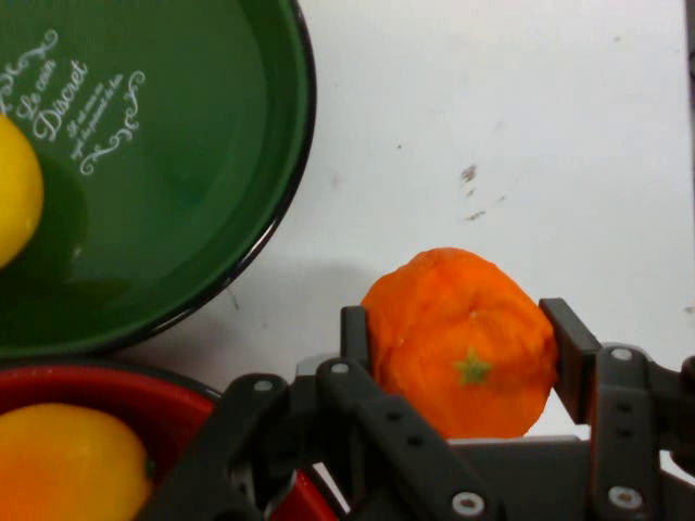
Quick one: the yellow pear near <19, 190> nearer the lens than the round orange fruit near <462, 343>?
no

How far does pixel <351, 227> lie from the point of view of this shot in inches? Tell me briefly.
Estimated at 11.6 in.

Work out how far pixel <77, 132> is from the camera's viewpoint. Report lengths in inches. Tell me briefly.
Maybe 11.5 in.

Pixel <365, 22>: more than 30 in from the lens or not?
no

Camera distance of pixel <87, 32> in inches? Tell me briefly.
11.9 in from the camera.

